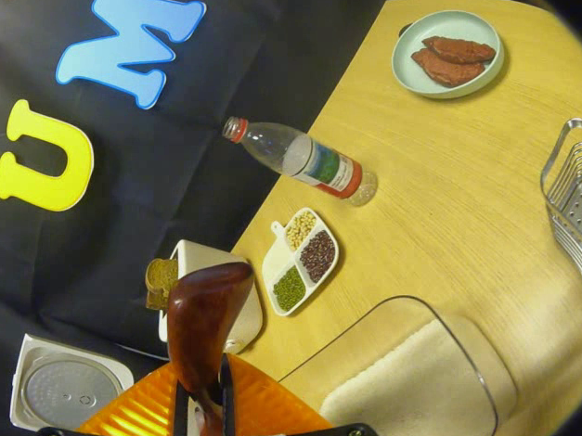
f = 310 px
With the point at (x=161, y=162) set to zero depth, the point at (x=199, y=222) sits at one hundred sixteen millimetres.
As the crow flies, the point at (x=161, y=162) to the point at (x=205, y=185) is one hundred thirty-six millimetres.
The range from the camera to the point at (x=19, y=312) is seven hundred thirty-seven millimetres.
Of the point at (x=247, y=22) and the point at (x=205, y=185), the one nearer the lens is the point at (x=247, y=22).
Looking through the camera, the point at (x=186, y=323) is about eighty-seven millimetres away.
The 3D distance between the point at (x=199, y=222) and the point at (x=19, y=312) comes to eight hundred sixty-four millimetres.
Going straight from the point at (x=247, y=22) to the point at (x=52, y=337) covers one thousand three hundred forty-four millimetres.
The range from the camera to the point at (x=52, y=337) is seven hundred seventy-five millimetres.
